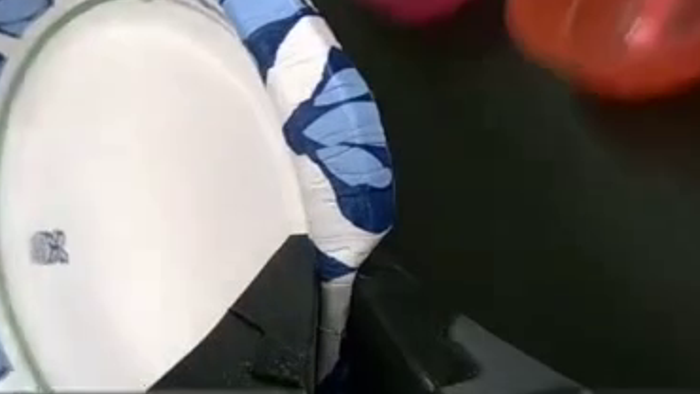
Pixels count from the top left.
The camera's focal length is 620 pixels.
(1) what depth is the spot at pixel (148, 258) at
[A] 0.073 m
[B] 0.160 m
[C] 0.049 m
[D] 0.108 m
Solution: B
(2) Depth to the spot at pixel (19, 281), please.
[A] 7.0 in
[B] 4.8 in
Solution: A
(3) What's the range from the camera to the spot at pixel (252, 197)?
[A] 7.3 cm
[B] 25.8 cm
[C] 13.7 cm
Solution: C
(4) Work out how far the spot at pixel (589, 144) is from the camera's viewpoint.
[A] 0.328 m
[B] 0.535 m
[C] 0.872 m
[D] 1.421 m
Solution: A
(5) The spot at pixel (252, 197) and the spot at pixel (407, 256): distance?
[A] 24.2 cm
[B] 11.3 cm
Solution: A
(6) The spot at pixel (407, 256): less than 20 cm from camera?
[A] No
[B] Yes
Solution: A
